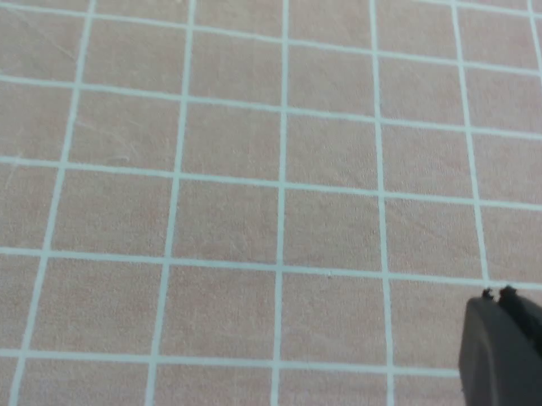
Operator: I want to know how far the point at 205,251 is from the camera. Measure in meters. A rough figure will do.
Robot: Its depth is about 0.23 m.
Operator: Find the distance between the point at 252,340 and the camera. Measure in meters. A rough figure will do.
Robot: About 0.21 m from the camera.
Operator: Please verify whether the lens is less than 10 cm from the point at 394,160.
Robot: No
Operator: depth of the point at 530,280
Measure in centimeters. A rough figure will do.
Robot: I'd say 24 cm.
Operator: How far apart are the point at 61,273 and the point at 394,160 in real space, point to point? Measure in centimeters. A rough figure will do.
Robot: roughly 16 cm
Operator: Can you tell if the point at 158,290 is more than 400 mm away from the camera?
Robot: No
